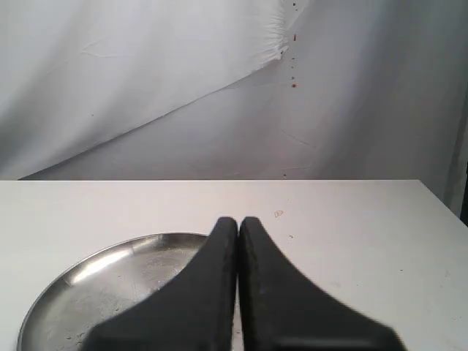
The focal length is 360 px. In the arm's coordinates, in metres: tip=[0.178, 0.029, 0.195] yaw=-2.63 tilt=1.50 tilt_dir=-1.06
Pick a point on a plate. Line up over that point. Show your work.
Plate: pixel (96, 266)
Spot straight below the gripper: below the picture
Offset right in the picture ≈ -0.175 m
Offset up in the picture ≈ 0.268 m
Picture right, in the arm's axes = (cos(yaw), sin(yaw)) = (cos(-2.63), sin(-2.63)) = (-0.872, -0.490)
Picture up, in the arm's axes = (-sin(yaw), cos(yaw)) = (0.490, -0.872)
Move = offset right × picture right + offset up × picture up = -0.175 × (-0.872, -0.490) + 0.268 × (0.490, -0.872) = (0.284, -0.148) m
Goal = tip + move = (0.178, 0.029) + (0.284, -0.148) = (0.462, -0.119) m
Length of the move = √(0.284² + (-0.148)²) = 0.320 m
Lined up before the move (within 0.02 m)? 0.320 ≥ 0.02, so no
